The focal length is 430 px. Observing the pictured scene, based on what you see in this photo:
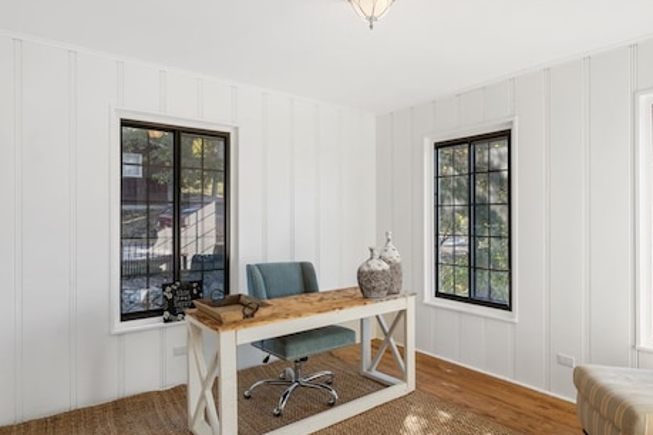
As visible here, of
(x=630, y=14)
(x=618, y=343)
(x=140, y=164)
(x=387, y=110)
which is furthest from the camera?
(x=387, y=110)

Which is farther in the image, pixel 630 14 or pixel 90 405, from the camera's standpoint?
pixel 90 405

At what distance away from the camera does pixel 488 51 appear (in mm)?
3045

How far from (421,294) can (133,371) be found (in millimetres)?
2621

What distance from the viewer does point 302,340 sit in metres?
3.01

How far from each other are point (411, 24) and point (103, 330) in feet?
9.89

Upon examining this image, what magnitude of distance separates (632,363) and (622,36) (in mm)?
2178

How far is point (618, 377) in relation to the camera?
87.5 inches

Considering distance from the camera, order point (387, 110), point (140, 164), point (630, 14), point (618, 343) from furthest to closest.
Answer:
point (387, 110), point (140, 164), point (618, 343), point (630, 14)

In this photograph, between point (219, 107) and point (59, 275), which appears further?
point (219, 107)

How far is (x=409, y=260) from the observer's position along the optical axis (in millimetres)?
4519

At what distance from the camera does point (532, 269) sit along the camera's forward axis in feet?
11.1

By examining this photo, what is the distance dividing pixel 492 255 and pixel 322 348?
5.89 ft

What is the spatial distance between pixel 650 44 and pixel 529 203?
1341mm

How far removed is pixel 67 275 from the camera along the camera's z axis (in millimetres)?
3188

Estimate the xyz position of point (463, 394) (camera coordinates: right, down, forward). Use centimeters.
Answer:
(106, 136, 327)

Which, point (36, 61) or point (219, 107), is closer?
point (36, 61)

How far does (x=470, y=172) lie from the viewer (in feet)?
13.1

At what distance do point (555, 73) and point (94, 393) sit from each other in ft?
13.6

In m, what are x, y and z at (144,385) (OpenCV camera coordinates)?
(-1.38, 1.29, 3.47)

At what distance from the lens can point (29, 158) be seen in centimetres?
306

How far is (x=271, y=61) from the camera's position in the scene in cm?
337

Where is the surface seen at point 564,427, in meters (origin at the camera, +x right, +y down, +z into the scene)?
(1.55, 1.36, 2.70)
